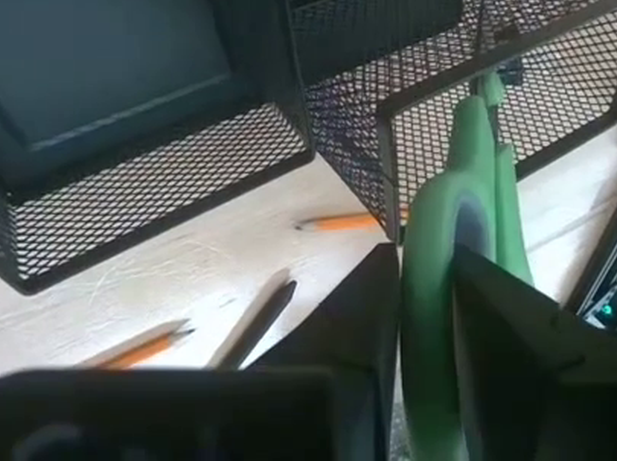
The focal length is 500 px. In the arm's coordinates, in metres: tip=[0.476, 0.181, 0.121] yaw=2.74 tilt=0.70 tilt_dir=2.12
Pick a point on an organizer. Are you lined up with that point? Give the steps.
Organizer: at (93, 108)
Spot straight below the gripper: (208, 55)
Gap right in the picture ≈ -0.043 m
Gap up in the picture ≈ -0.009 m
Picture right, in the arm's axes = (cos(yaw), sin(yaw)) = (cos(2.74), sin(2.74)) = (-0.920, 0.391)
Picture up, in the arm's axes = (-sin(yaw), cos(yaw)) = (-0.391, -0.920)
Move = gap right × picture right + gap up × picture up = -0.043 × (-0.920, 0.391) + (-0.009) × (-0.391, -0.920) = (0.043, -0.009) m
Goal = tip + move = (0.476, 0.181) + (0.043, -0.009) = (0.519, 0.172) m
Length of the move = √(0.043² + (-0.009)²) = 0.044 m
Lined up (within 0.02 m)? 0.044 ≥ 0.02, so no
